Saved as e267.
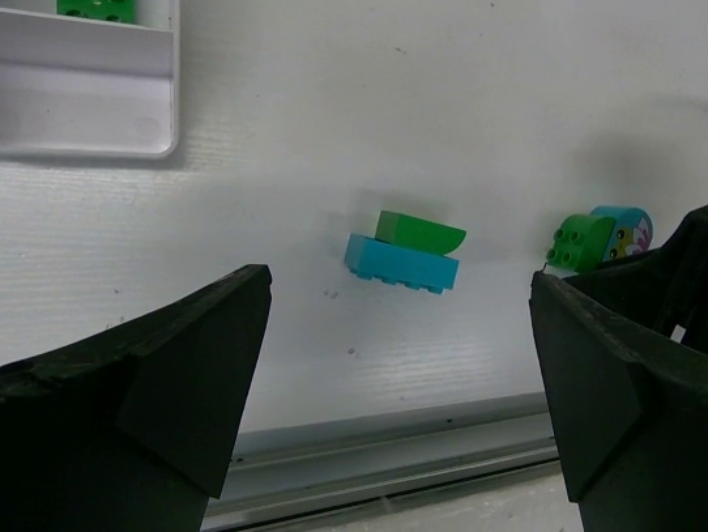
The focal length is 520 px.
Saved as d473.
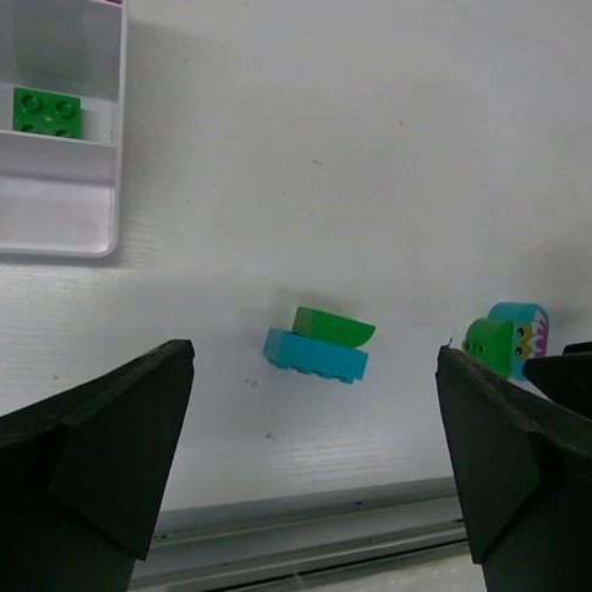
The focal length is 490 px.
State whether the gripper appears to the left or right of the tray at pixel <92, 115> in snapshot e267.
Right.
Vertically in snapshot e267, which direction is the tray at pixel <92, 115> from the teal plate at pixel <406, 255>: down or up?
Up.
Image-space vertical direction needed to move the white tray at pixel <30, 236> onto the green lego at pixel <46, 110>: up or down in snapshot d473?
Up.
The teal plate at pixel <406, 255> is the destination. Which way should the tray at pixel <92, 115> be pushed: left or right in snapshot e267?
Right.
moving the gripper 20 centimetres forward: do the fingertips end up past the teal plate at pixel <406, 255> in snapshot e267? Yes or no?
Yes.
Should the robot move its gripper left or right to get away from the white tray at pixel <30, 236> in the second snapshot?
Right.
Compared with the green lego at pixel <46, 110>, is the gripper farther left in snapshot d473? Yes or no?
No.
